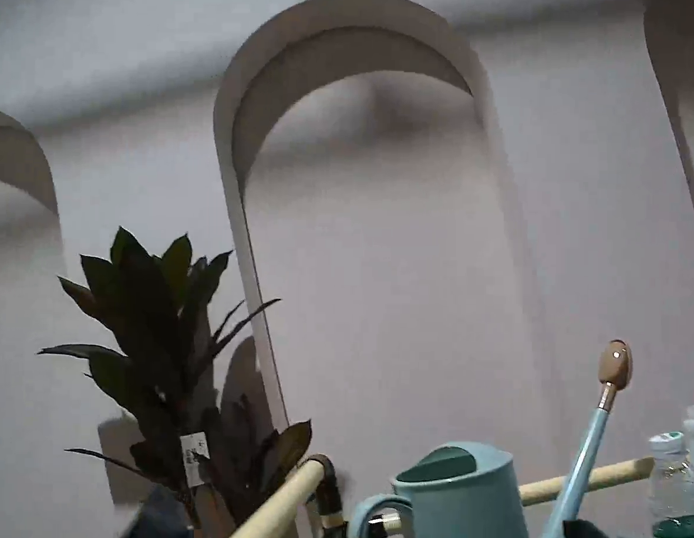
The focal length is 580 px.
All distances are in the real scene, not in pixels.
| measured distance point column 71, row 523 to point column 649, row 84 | 219cm |
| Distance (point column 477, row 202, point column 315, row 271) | 54cm |
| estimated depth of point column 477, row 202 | 179cm |
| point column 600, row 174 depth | 159cm |
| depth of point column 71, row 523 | 167cm |
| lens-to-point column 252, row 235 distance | 183cm |
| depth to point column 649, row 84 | 164cm |
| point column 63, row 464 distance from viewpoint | 171cm |
